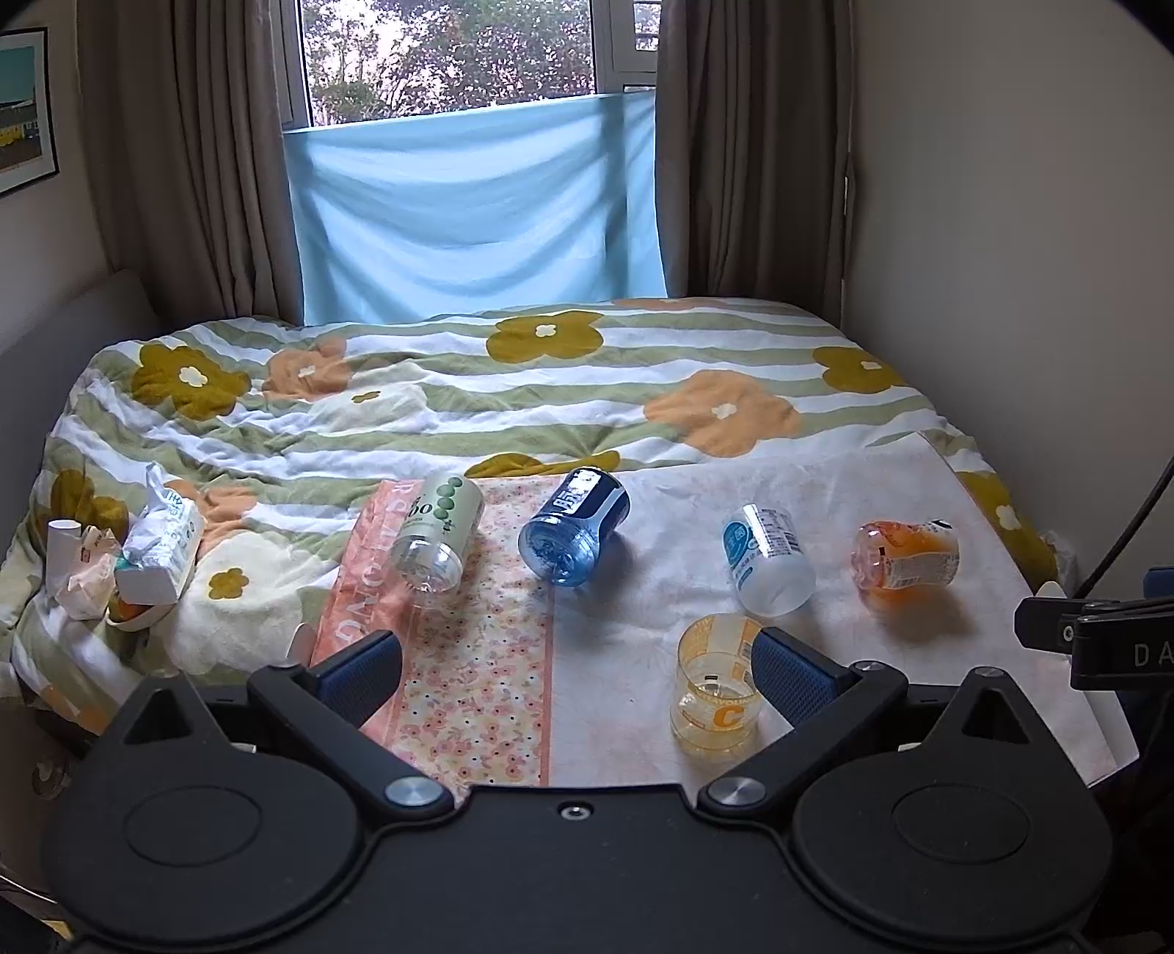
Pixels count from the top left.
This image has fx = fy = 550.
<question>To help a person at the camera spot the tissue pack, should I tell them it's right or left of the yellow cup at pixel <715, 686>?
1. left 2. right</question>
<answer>1. left</answer>
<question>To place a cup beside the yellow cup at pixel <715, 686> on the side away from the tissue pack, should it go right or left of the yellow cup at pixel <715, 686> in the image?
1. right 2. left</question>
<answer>1. right</answer>
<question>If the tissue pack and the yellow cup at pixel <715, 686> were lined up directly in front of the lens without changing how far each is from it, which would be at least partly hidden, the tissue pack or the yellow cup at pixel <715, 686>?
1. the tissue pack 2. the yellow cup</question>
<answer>1. the tissue pack</answer>
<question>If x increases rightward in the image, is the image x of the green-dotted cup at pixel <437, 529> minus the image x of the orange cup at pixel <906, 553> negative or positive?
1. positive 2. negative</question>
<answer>2. negative</answer>
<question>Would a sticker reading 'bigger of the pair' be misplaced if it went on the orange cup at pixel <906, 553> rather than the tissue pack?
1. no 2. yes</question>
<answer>2. yes</answer>
